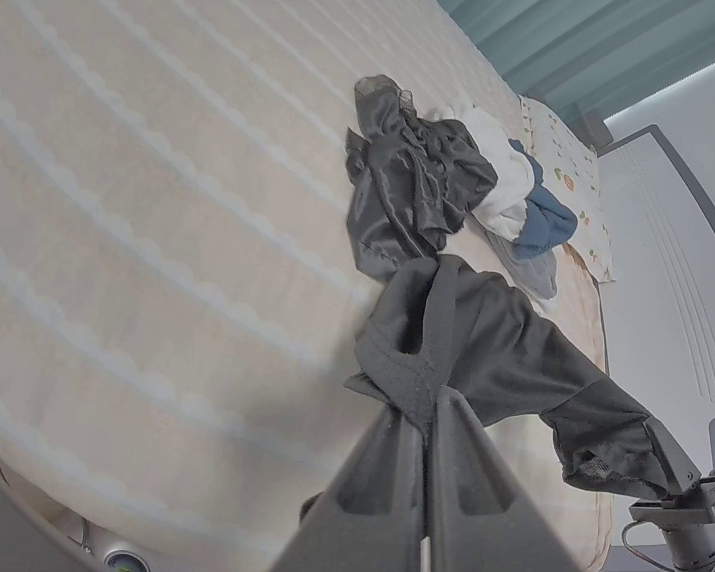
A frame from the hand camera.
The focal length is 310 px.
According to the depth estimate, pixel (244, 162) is 11.0 inches from the camera.
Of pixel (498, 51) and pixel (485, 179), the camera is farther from pixel (498, 51).
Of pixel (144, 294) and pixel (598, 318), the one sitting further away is pixel (598, 318).
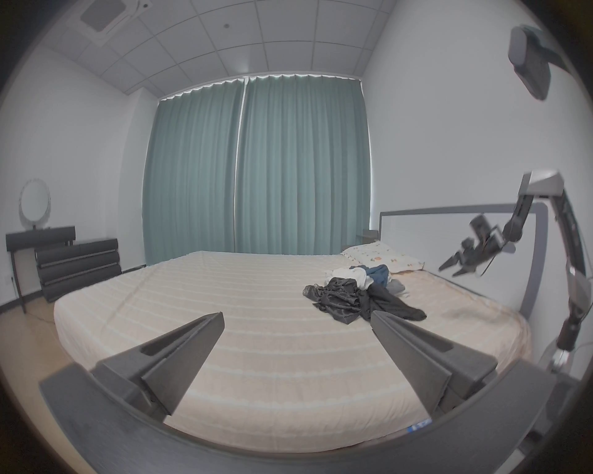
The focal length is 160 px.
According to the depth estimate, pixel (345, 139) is 72.0 inches from the camera.
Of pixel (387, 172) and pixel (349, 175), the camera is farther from pixel (349, 175).
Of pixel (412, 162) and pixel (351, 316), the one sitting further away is pixel (412, 162).
